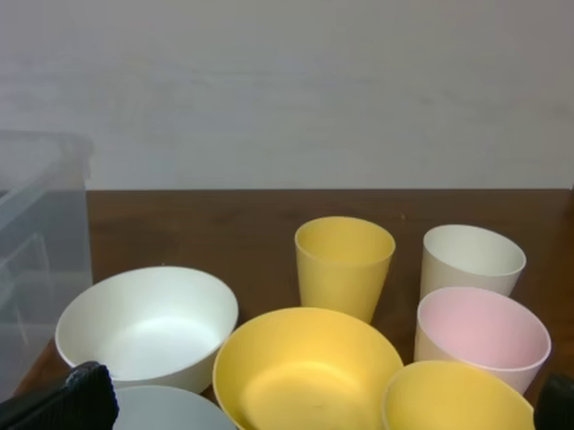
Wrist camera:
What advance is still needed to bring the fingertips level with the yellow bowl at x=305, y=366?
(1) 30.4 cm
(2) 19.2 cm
2
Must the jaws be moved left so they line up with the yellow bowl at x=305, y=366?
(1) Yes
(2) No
1
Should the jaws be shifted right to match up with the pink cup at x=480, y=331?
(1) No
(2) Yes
2
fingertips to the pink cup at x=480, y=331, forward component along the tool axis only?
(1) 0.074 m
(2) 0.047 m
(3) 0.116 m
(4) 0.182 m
4
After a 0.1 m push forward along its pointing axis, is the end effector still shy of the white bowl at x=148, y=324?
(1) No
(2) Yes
2
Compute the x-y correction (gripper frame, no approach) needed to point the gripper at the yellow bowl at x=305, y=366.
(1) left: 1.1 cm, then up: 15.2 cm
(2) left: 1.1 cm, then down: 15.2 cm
2
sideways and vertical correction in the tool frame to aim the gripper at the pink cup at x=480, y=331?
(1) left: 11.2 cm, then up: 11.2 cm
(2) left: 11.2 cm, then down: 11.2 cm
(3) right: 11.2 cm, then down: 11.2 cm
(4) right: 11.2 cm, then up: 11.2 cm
3
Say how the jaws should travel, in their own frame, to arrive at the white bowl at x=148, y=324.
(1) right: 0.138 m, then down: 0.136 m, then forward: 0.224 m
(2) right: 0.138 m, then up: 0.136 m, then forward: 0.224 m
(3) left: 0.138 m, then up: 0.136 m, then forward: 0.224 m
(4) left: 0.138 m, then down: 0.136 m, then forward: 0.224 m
4
